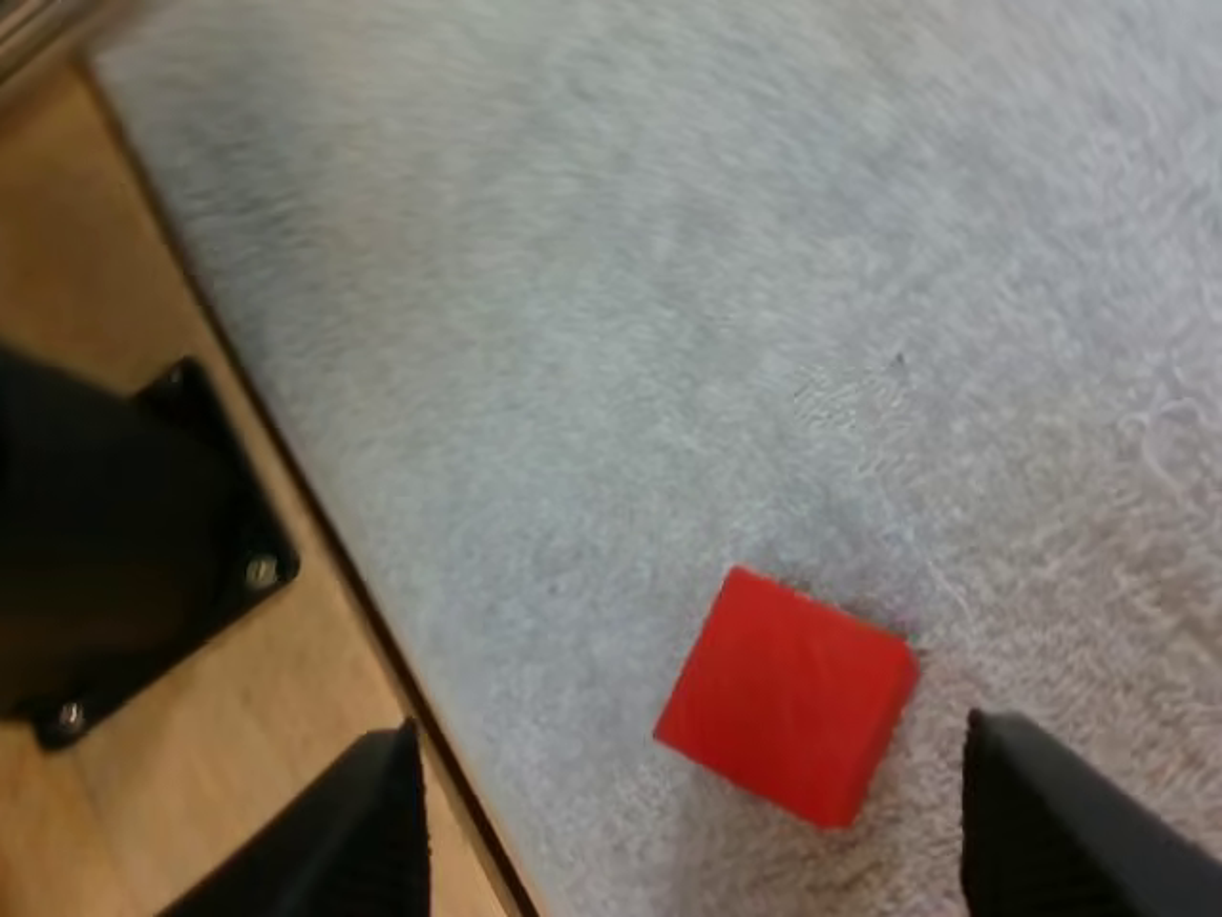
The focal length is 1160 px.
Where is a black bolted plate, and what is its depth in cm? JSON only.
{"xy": [233, 520], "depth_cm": 31.5}
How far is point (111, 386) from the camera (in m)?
0.345
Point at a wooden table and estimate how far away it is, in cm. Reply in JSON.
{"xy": [77, 249], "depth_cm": 36.2}
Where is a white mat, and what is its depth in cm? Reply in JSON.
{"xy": [629, 287], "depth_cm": 30.0}
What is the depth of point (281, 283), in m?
0.334
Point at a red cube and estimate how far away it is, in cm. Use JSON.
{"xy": [783, 696], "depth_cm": 22.5}
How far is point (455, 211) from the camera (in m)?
0.322
